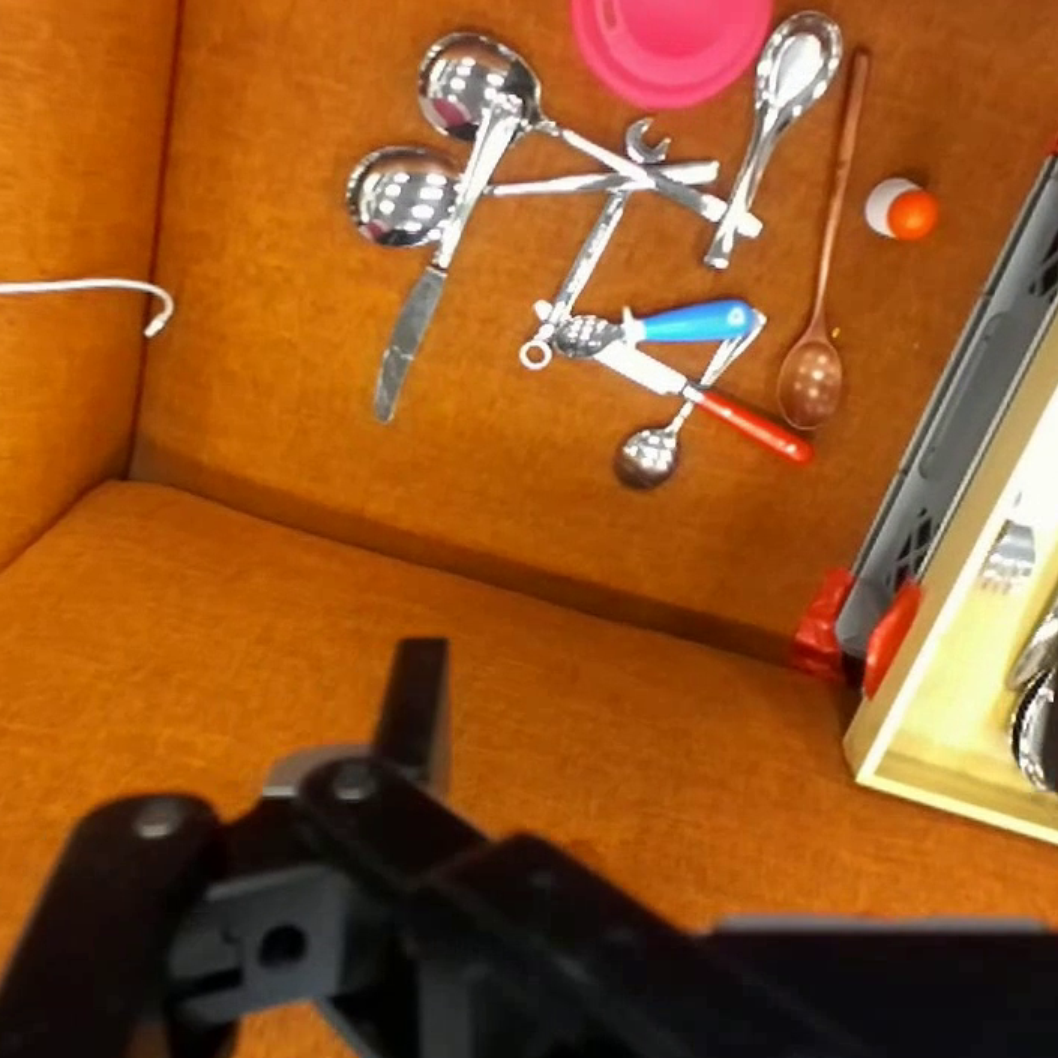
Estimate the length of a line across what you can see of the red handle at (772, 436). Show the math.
True size ≈ 8.9 cm
Opposite edges: (701, 396), (811, 458)
Size in pixels = √((811 − 701)² + (458 − 396)²) = 126 px
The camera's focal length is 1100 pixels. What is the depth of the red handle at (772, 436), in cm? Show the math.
Distance from the camera = focal length × true size / size in pixels = 1100 × 8.9 / 126 = 77.7 cm
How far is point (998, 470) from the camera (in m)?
0.640
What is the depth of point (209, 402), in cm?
79.9
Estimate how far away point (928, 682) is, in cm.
71.5
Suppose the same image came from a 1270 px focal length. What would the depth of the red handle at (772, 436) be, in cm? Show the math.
Distance from the camera = focal length × true size / size in pixels = 1270 × 8.9 / 126 = 89.7 cm
